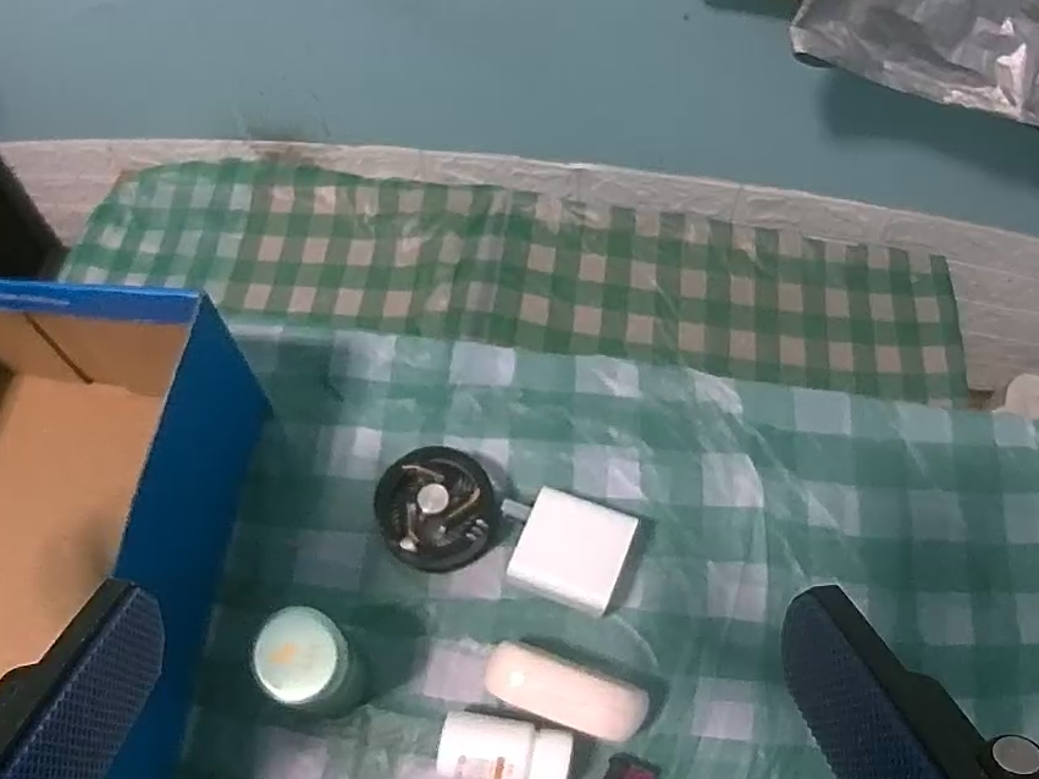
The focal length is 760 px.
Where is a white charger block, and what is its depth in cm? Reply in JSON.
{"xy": [570, 551], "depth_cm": 34.0}
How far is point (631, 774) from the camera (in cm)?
30.1
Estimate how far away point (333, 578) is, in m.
0.368
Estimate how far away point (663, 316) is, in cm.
82.2
